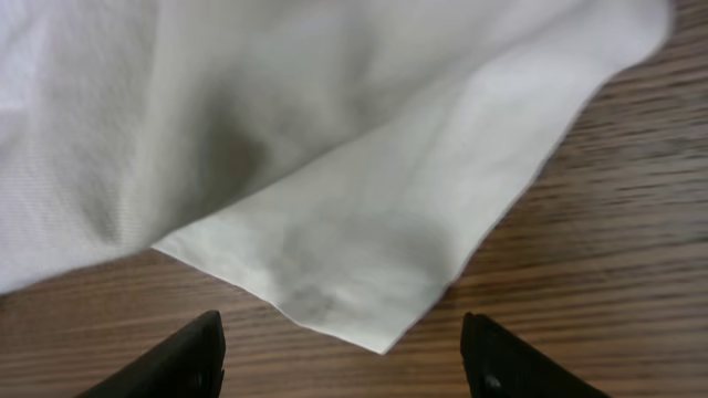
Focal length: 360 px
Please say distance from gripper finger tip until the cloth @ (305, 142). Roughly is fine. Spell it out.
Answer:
five centimetres
